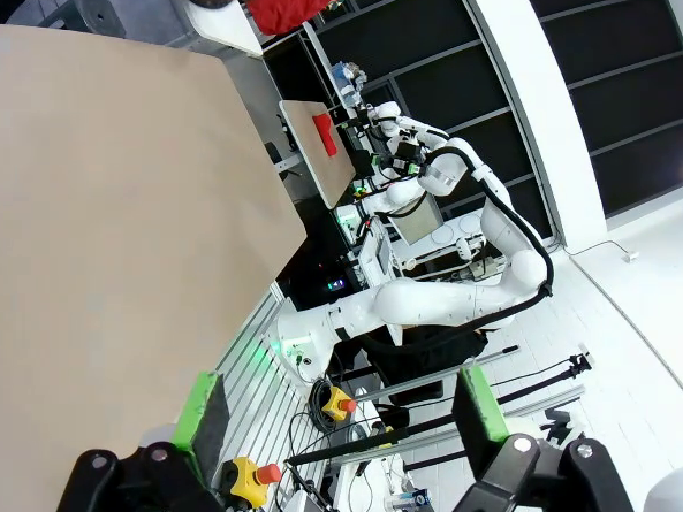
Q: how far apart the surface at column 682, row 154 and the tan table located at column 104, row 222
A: 6.07 m
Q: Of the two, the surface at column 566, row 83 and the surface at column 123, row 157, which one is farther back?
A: the surface at column 566, row 83
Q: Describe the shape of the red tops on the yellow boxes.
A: Round, like buttons
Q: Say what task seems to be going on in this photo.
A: No clear task is visible; the gripper is empty beside a bare tabletop, with a white robot arm in the background.
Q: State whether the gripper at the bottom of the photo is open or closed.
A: Open
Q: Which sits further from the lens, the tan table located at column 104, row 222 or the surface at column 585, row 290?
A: the surface at column 585, row 290
